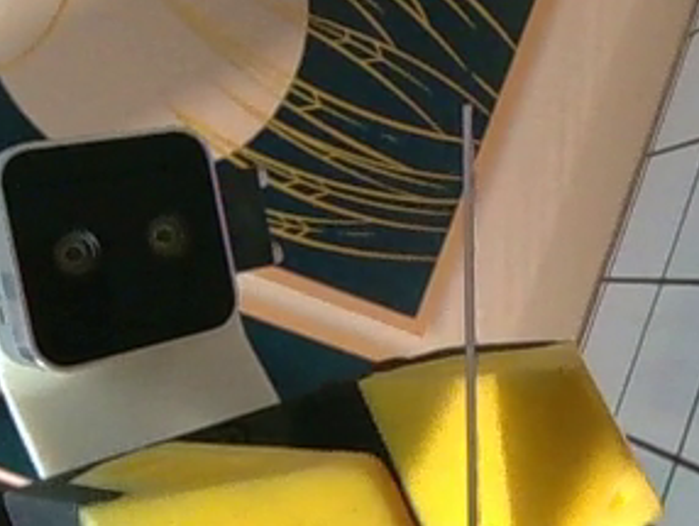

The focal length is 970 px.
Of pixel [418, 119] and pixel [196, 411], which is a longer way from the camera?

pixel [418, 119]

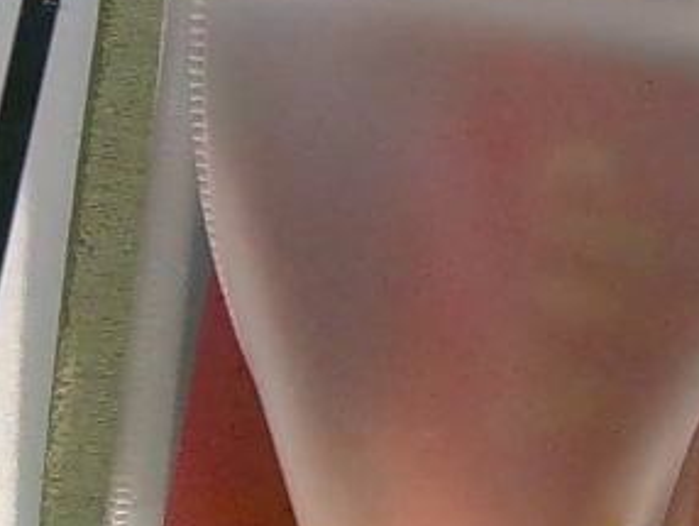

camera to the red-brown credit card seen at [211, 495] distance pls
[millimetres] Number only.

104

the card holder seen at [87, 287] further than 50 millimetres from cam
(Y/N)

Y.

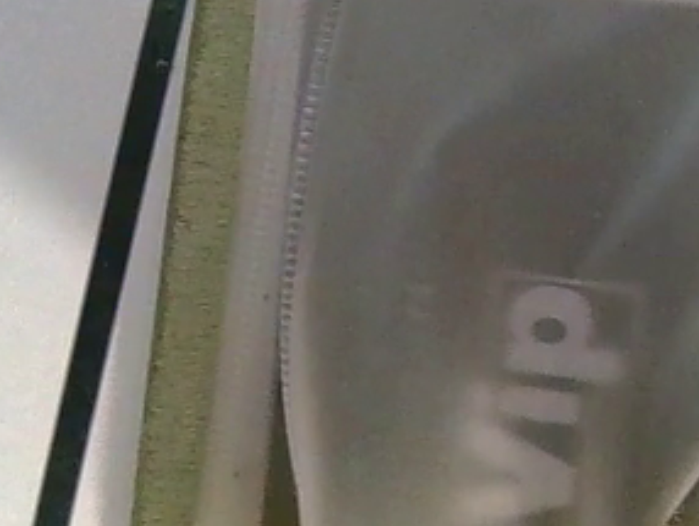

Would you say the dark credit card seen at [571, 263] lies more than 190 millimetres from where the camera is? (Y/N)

N.

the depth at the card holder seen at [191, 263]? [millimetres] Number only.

106

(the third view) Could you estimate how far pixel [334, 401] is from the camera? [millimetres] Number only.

93

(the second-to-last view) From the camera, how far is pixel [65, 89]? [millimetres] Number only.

106

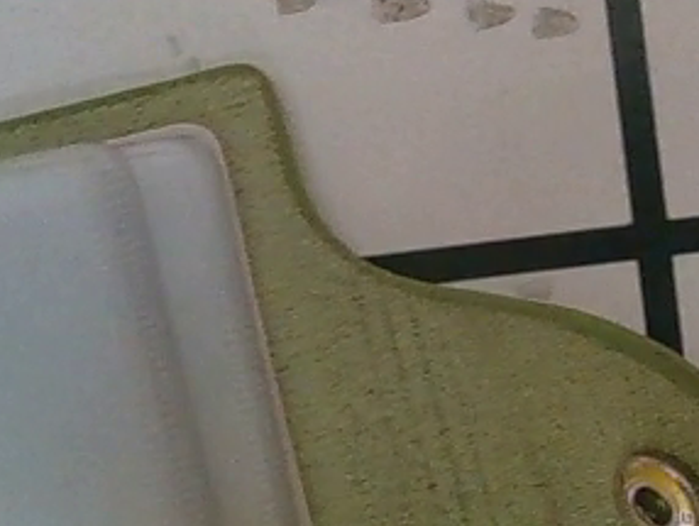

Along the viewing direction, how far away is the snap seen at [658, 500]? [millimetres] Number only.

102

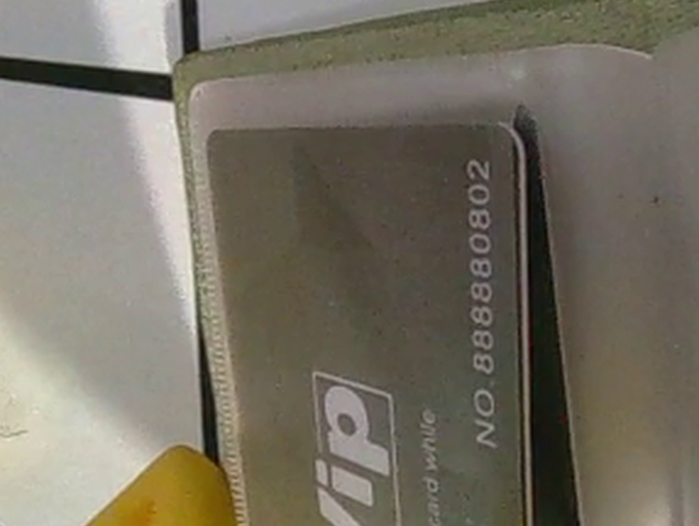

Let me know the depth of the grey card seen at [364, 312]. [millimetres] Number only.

106

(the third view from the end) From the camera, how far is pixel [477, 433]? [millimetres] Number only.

91

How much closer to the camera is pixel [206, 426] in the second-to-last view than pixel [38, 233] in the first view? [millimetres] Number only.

75

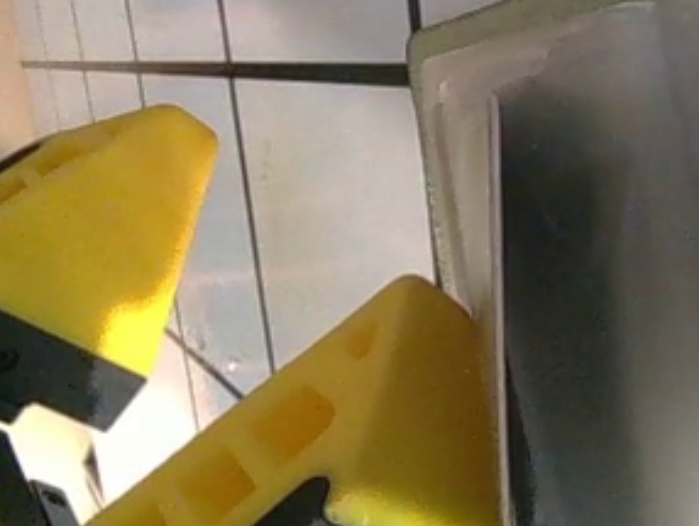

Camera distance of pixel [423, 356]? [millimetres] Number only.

127

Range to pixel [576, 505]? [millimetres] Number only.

130

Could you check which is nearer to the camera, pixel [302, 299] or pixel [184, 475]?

pixel [184, 475]

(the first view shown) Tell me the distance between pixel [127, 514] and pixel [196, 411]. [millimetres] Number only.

79

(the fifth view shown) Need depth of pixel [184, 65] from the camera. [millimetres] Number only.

137

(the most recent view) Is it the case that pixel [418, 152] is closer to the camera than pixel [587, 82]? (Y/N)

N.

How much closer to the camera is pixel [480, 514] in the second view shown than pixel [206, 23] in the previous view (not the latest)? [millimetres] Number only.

38

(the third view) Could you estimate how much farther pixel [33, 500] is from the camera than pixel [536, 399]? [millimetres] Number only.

20

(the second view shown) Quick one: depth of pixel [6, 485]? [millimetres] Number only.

109

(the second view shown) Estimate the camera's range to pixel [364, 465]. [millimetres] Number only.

97

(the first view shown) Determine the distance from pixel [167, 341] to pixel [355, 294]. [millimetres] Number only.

590

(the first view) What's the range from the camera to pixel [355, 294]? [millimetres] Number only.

784

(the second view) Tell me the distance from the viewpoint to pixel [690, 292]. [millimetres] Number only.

94

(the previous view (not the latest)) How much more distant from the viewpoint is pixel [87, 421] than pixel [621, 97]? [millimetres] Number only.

94

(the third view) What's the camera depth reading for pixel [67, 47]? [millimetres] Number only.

109

